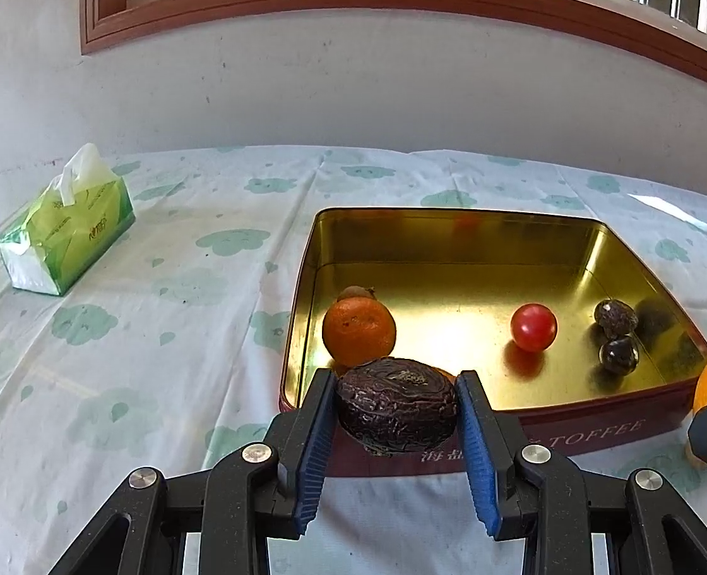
Input: distance from point (184, 500) to point (113, 328)? (in centimetres)
Output: 22.5cm
Input: How far into the scene is point (654, 68), counting from the camera? (in centimetres)
Output: 46.3cm
Input: How far from the camera would you say point (113, 328) is? (in centimetres)
Output: 24.6cm
Input: Camera-to-point (313, 254) range? (in centimetres)
Output: 25.1cm
Input: Point (305, 3) closer than point (184, 500)?
Output: No
Input: Range to point (274, 493)? (in centimetres)
Output: 7.3cm
